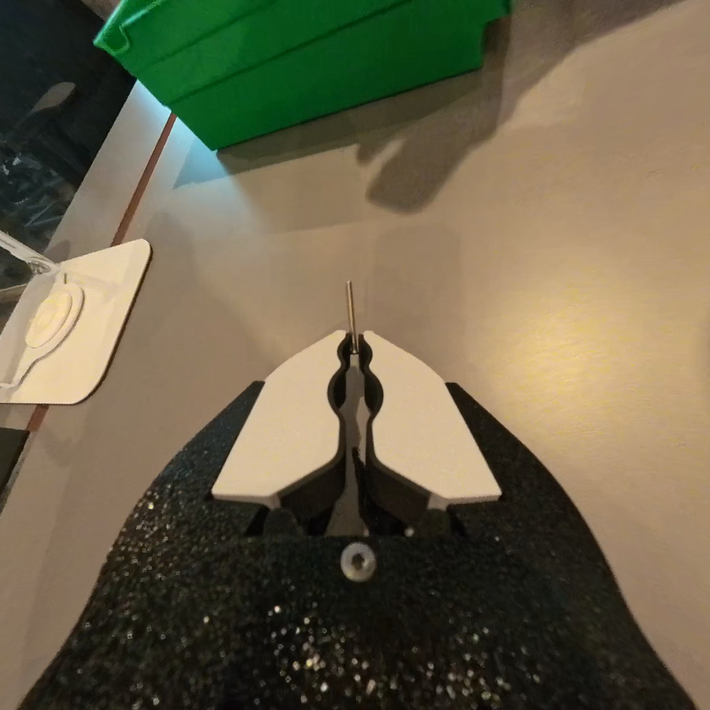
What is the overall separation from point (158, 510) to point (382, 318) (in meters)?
0.13

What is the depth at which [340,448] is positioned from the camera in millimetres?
74

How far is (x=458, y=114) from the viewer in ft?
0.67

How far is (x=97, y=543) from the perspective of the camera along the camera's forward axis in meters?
0.19

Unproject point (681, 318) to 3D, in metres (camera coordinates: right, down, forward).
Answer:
(0.130, -0.014, 0.119)

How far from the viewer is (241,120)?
277mm

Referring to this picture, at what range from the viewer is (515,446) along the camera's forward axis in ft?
0.25

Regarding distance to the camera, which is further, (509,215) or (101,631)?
(509,215)

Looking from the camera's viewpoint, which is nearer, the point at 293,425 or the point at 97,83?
the point at 293,425

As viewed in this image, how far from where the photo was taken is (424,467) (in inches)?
2.74

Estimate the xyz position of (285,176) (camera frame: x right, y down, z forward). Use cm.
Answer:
(-5.9, -15.2, 25.4)

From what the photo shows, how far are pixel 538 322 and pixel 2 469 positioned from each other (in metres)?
0.42

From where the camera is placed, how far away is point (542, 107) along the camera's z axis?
180mm

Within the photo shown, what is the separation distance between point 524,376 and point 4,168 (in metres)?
3.42

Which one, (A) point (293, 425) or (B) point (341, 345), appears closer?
(A) point (293, 425)

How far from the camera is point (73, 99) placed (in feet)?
1.82

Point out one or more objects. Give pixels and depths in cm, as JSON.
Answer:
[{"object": "thin silver metal screw", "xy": [350, 311], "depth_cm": 17.7}]

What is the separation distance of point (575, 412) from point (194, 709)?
0.458ft
